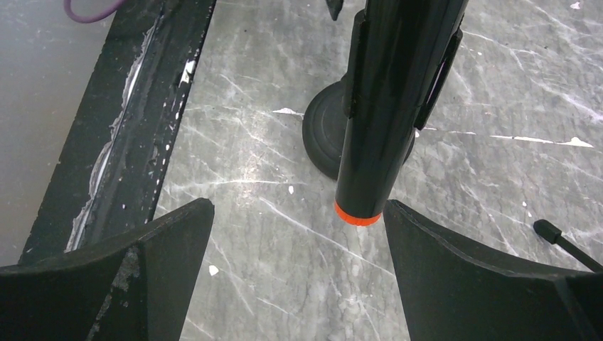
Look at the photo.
Operator: Check the distance from my fingertips to the orange end cap. Use a full sentence.
Robot: The distance from the fingertips to the orange end cap is 2.7 inches.
Operator: What's the left-right separation from the fingertips to the orange-capped microphone? Use a full sentence.
Robot: The lateral move that lines the hand up with the orange-capped microphone is 1.7 inches to the right.
Operator: Where along the depth axis is the orange-capped microphone, counting from the camera? Use a full sentence.
Robot: Relative to the camera, the orange-capped microphone sits at a depth of 4.6 inches.
